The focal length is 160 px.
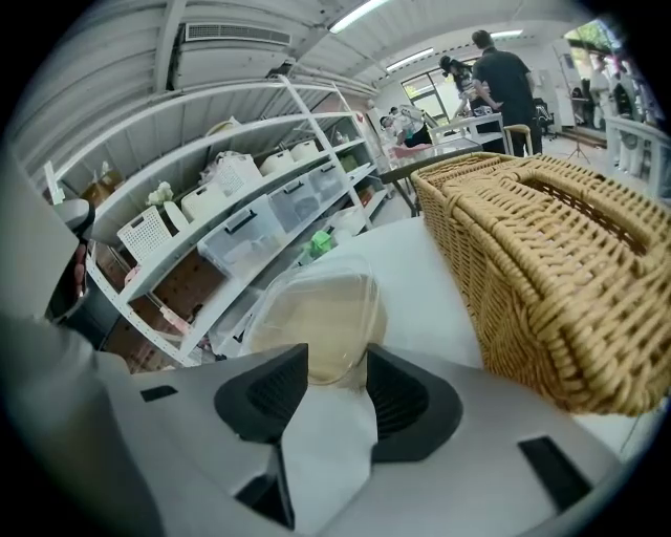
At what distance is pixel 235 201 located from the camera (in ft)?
2.68

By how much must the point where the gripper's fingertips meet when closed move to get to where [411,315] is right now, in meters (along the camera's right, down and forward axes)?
(0.087, -0.002, 0.052)

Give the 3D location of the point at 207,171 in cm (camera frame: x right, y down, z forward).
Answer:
(-86.5, -64.4, 78.7)

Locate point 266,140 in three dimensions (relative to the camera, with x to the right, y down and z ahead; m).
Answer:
(-0.666, -1.217, 1.199)

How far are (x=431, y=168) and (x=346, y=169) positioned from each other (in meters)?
2.13

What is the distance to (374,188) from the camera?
2.35 m

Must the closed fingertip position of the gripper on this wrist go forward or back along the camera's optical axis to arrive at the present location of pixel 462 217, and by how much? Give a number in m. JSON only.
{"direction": "back", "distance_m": 0.019}

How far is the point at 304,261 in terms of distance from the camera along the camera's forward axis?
106.6cm

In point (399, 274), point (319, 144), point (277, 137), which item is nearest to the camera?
point (399, 274)

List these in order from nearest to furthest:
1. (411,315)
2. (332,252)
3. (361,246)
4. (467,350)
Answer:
(467,350)
(411,315)
(361,246)
(332,252)

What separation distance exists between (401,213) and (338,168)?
93.6 centimetres

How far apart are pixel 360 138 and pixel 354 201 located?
1074 mm

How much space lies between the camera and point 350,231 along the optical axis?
1446 millimetres

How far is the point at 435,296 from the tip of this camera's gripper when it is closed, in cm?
12.9

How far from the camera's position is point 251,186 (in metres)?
0.88

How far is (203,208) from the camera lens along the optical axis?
0.71 meters

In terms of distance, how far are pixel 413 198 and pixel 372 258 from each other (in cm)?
221.5

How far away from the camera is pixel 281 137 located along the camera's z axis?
4.497 ft

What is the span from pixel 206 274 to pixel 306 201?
3.527 feet

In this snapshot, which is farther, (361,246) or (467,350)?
(361,246)

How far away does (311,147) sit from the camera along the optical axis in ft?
4.20

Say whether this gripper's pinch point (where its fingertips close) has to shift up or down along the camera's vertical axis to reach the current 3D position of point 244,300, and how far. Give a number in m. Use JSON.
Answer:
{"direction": "down", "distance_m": 0.162}

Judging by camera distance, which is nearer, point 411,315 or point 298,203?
point 411,315

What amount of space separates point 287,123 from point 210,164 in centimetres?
78.3

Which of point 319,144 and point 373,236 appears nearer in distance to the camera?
point 373,236

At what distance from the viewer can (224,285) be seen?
3.481 ft

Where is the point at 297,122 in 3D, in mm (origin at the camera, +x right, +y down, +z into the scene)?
(-379, -1394, 1182)
